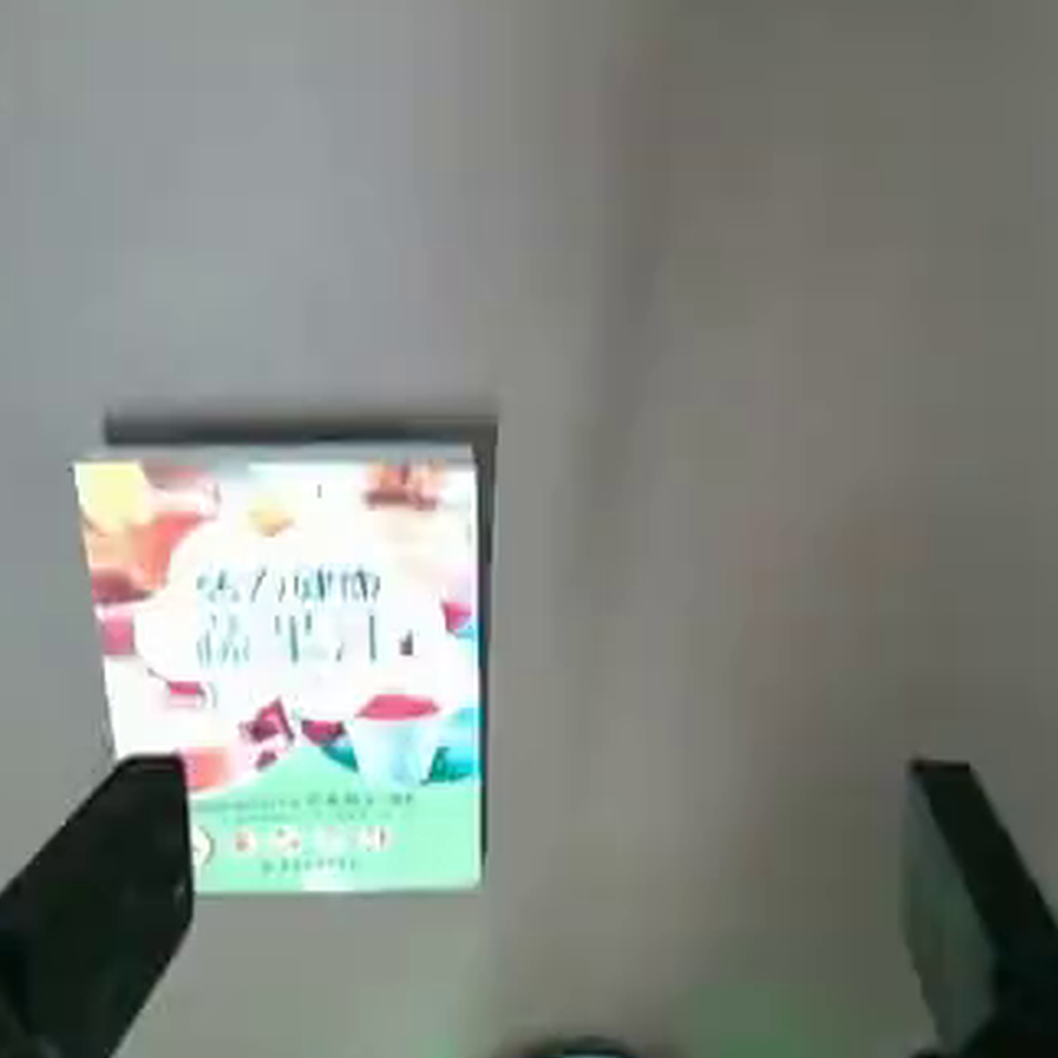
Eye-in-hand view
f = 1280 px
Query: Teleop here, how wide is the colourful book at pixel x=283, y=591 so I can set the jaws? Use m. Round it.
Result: 0.17
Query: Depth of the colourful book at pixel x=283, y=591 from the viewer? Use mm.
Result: 575
